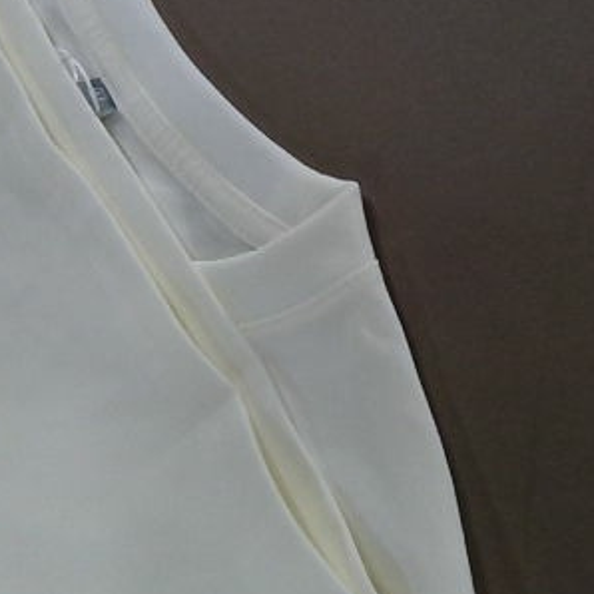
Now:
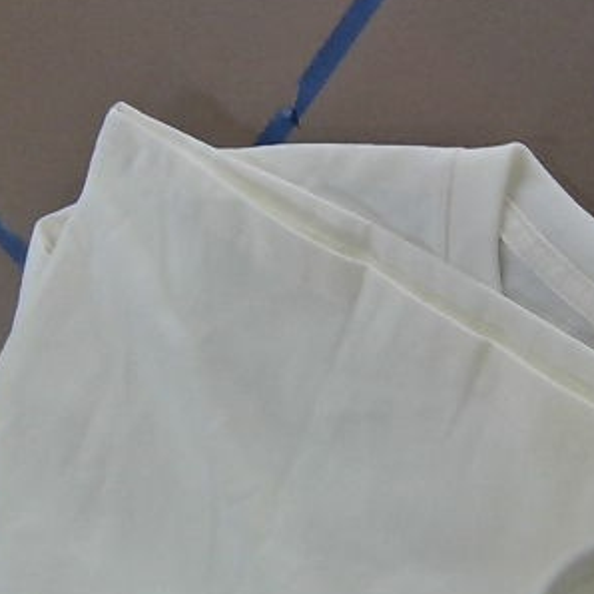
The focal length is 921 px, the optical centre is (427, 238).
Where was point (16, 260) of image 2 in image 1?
out of view
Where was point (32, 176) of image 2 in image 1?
out of view
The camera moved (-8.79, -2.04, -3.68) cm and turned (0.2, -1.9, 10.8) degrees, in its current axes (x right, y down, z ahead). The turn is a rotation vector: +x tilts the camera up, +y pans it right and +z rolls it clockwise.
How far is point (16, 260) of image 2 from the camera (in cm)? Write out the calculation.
Same point in image 1: out of view, so can't triangulate
Estimated depth ~ 40.6 cm
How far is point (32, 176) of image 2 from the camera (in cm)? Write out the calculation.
Same point in image 1: out of view, so can't triangulate
Estimated depth ~ 40.4 cm
